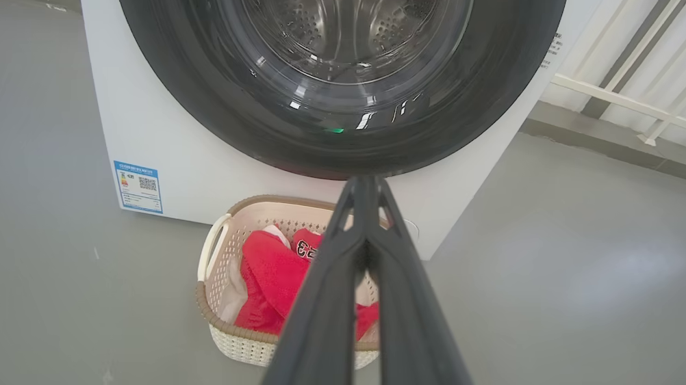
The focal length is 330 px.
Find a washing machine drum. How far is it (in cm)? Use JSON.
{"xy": [342, 14], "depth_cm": 44.8}
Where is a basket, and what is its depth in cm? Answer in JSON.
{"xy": [245, 344], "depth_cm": 39.8}
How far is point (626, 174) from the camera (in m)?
1.47
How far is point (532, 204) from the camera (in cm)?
105.3
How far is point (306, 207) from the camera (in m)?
0.58
